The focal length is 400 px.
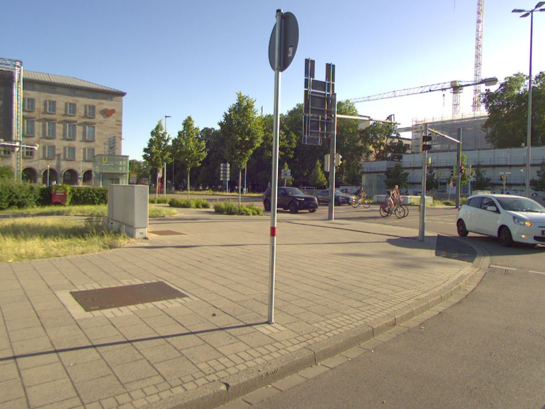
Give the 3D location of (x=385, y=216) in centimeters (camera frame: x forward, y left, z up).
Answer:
(2196, -596, -63)

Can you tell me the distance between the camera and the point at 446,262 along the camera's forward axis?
877 cm

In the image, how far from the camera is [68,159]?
7533 centimetres

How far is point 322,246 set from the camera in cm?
1030

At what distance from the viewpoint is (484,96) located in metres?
75.1

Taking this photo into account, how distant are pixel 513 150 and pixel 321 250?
221 feet

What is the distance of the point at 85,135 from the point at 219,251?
78479 millimetres

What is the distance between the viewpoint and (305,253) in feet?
28.8

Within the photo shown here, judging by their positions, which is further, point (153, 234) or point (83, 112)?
point (83, 112)

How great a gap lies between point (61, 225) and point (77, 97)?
74567 mm

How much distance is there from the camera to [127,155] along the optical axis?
38546 millimetres

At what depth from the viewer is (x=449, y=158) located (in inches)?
2902

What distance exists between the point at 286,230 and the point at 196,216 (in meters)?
5.51

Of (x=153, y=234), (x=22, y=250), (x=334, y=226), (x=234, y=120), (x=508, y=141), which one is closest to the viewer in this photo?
(x=22, y=250)

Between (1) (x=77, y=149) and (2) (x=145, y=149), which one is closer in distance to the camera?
(2) (x=145, y=149)

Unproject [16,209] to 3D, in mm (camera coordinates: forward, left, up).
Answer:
(19127, 12615, -237)

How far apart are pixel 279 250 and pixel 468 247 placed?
5.58 m

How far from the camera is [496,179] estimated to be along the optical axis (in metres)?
64.5

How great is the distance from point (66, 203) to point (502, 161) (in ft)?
212

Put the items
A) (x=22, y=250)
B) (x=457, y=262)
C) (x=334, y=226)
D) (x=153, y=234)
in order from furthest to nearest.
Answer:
(x=334, y=226)
(x=153, y=234)
(x=457, y=262)
(x=22, y=250)

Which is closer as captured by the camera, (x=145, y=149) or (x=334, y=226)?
(x=334, y=226)

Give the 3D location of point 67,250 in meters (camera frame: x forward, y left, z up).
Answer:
(7.62, 3.99, -0.86)

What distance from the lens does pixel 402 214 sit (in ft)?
77.7
